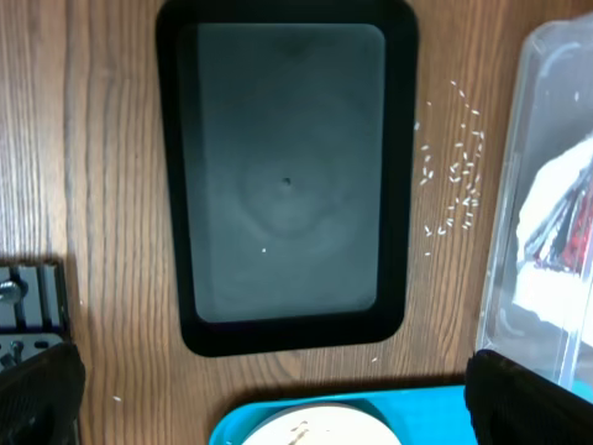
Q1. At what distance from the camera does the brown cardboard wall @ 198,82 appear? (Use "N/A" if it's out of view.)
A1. N/A

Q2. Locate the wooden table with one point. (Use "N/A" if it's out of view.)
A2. 116,186

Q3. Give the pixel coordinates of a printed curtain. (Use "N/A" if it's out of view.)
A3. N/A

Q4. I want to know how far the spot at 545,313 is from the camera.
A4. Around 38.8 centimeters.

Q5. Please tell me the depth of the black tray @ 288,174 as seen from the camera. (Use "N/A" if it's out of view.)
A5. About 33.8 centimeters.

